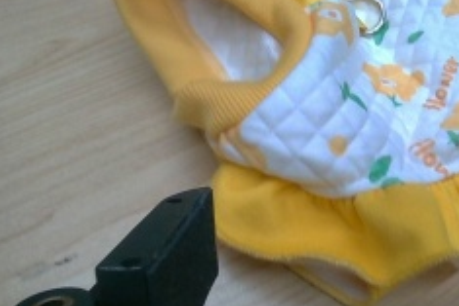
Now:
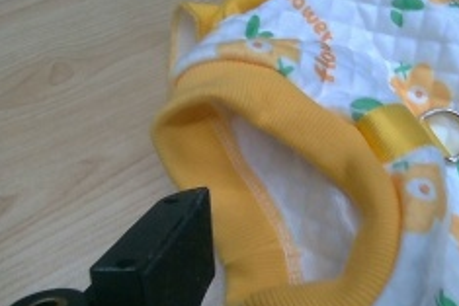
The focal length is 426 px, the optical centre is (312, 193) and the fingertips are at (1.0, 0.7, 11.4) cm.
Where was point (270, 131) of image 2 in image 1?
out of view
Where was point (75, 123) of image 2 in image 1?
[44, 15]
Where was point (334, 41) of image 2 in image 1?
out of view
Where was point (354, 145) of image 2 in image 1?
out of view
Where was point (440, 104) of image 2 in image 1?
out of view
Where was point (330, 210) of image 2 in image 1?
[262, 51]
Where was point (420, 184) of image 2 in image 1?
[330, 11]
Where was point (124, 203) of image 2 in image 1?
[88, 70]
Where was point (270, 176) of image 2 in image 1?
[216, 42]
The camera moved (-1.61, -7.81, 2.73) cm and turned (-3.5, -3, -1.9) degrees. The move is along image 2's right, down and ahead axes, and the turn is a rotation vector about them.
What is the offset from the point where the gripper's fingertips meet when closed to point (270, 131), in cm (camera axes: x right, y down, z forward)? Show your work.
In image 1: out of view, so can't triangulate
Depth by eye: about 14.7 cm
Right of the camera = (x - centre x) * depth / focal length = (270 - 312) * 14.7 / 426 = -1.4 cm
Down from the camera = (y - centre y) * depth / focal length = (131 - 193) * 14.7 / 426 = -2.1 cm
From the fingertips = (right, down, depth) - fingertips = (-1.4, -2.1, 14.7) - (1.0, 0.7, 11.4) = (-2.4, -2.8, 3.3) cm
If I closed now, would that point be between the fingertips? no
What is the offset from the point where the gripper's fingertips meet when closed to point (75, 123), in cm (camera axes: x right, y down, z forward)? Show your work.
In image 1: (44, 15)
Lens distortion: small
With the camera's turn undone = (44, 15) rotated by (3.5, 3, 1.9) degrees = (74, -19)
Shift in y = -19 - 123 = -142 px
Pixels from centre = -19 - 193 = -212 px
Depth = (focal length * move down - pixels from centre * move ahead) / shift = (426 * (-7.81) - (-212) * 2.73) / (-142) = (-3327.06 - (-578.76)) / (-142) = -2748.3 / (-142) = 19.4 cm
Right of the camera = (x - centre x) * depth / focal length = (75 - 312) * 19.4 / 426 = -10.8 cm
Down from the camera = (y - centre y) * depth / focal length = (123 - 193) * 19.4 / 426 = -3.2 cm
From the fingertips = (right, down, depth) - fingertips = (-10.8, -3.2, 19.4) - (1.0, 0.7, 11.4) = (-11.8, -3.9, 8.0) cm
If I closed now, would that point be between the fingertips? no
